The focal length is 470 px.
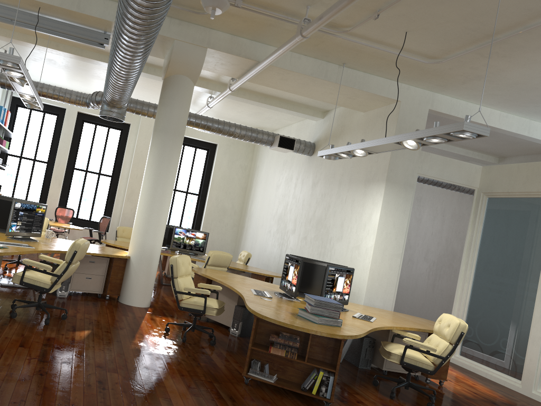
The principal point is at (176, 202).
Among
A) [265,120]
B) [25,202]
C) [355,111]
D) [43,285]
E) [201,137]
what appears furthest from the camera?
[201,137]

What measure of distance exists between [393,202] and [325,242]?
180 cm

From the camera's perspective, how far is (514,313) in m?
7.12

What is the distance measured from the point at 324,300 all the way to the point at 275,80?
15.0ft

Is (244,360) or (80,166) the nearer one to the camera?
(244,360)

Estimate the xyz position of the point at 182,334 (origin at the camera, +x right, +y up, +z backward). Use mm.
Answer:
(74, -1725, -6132)

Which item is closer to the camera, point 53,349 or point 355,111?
point 53,349

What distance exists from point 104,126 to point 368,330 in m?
10.7

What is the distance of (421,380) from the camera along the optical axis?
20.5 ft

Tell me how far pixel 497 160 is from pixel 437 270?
125 inches

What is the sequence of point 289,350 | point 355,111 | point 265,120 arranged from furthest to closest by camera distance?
point 265,120
point 355,111
point 289,350

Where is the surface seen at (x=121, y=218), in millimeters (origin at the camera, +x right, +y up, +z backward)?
(-1604, -438, -13633)

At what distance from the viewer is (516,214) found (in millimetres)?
7419

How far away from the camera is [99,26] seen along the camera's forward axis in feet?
23.7

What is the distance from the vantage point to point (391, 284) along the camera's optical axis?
25.7 ft

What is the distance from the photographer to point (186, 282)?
241 inches

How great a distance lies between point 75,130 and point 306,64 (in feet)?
26.4

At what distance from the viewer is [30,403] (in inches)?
131

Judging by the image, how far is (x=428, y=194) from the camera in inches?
529

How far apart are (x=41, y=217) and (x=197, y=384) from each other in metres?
3.77

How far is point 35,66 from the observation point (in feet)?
38.0

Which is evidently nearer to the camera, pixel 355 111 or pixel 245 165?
pixel 355 111

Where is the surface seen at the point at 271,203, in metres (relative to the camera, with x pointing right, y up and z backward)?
(2.50, -0.01, -12.42)
